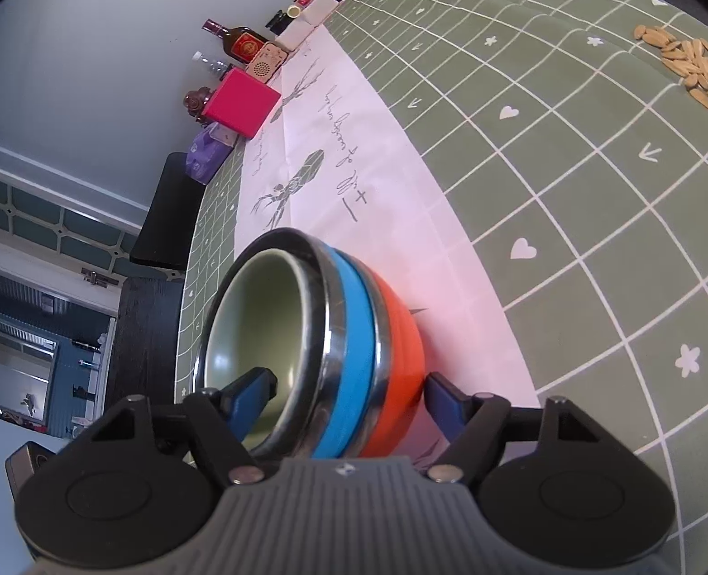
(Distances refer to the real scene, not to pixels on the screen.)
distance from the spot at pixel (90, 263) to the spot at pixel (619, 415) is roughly 82.4 inches
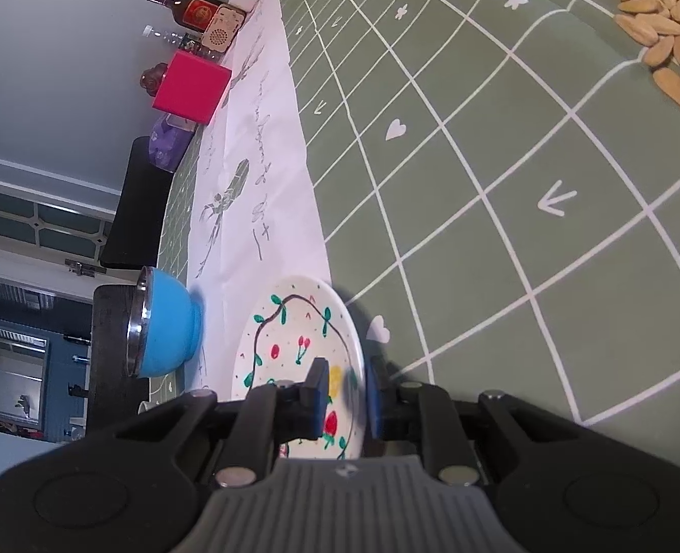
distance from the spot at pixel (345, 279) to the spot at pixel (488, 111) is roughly 4.3 inches
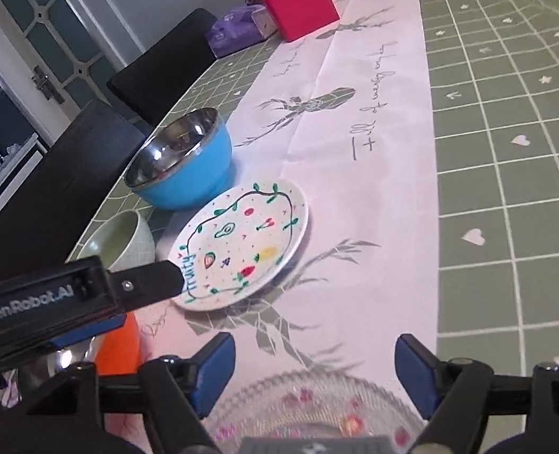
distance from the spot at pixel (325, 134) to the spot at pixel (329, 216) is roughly 4.9 inches
